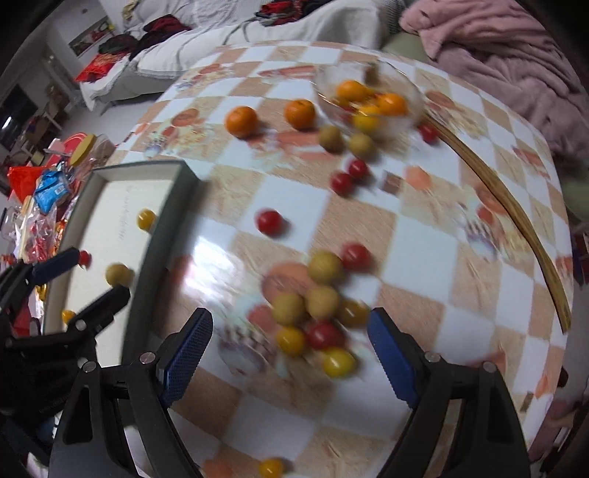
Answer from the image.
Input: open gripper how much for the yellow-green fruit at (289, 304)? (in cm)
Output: The yellow-green fruit at (289, 304): about 2.3 centimeters.
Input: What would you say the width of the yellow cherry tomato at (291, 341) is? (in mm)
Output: My estimate is 21 millimeters.
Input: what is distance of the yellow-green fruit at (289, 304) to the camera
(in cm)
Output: 15.6 centimeters or so.
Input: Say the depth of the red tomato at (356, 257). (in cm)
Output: Looks like 15.9 centimeters.
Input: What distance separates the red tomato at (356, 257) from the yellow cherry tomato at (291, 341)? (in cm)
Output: About 7.5 centimeters.
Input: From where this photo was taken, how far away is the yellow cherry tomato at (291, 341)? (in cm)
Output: Close to 14.9 centimeters.
